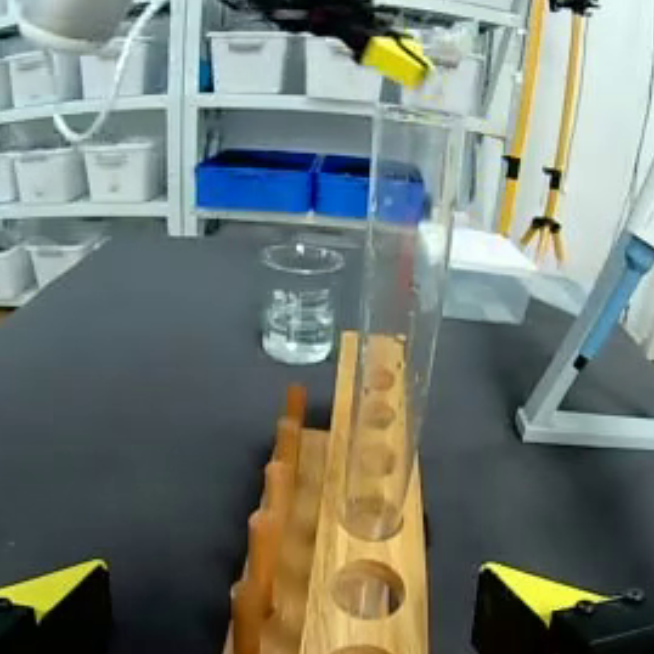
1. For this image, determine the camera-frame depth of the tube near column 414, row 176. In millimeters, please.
That's 103 mm.
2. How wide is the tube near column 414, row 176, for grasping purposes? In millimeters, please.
It's about 18 mm across.
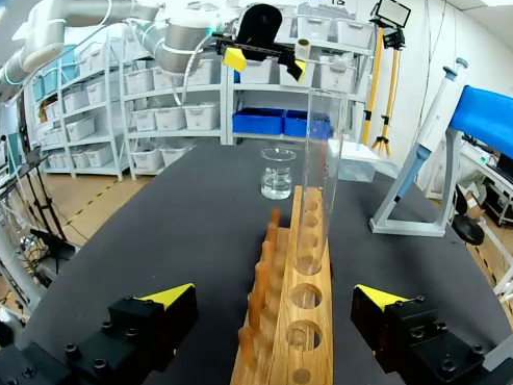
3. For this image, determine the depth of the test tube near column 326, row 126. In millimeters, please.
That's 105 mm.
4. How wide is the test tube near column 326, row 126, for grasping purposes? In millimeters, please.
It's about 19 mm across.
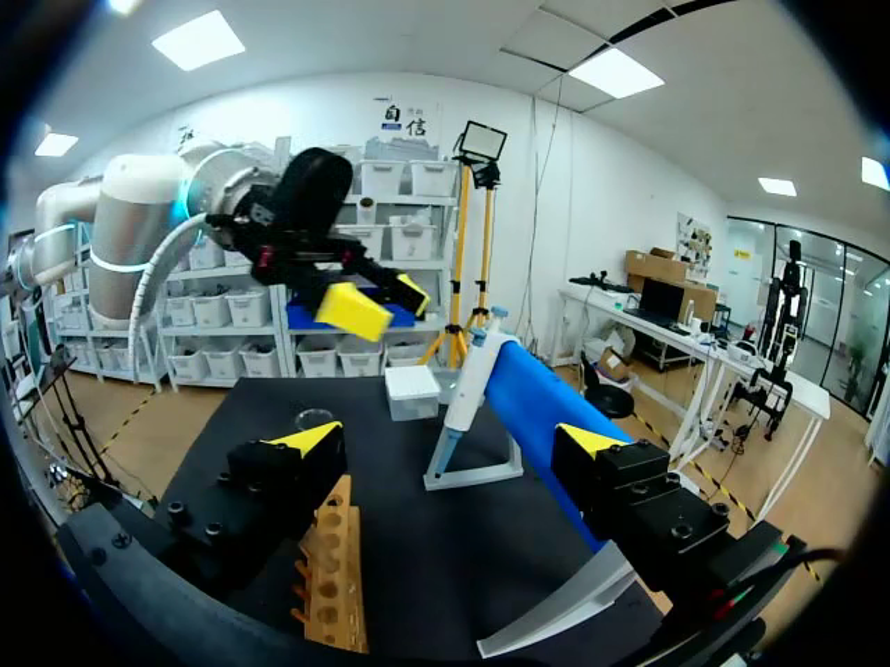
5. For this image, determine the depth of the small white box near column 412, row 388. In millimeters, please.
That's 597 mm.
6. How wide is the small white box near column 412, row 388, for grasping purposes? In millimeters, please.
It's about 105 mm across.
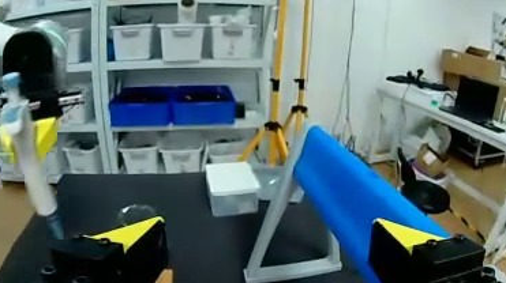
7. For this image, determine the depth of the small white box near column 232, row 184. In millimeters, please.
That's 597 mm.
